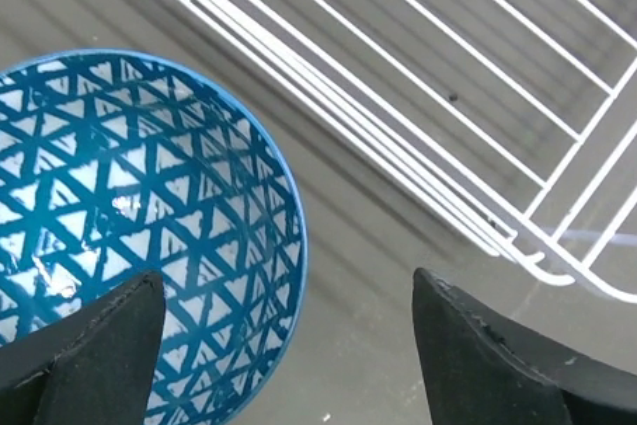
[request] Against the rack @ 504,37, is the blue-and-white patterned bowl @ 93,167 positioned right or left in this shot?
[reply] left
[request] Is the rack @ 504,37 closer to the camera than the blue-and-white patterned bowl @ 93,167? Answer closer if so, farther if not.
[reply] farther
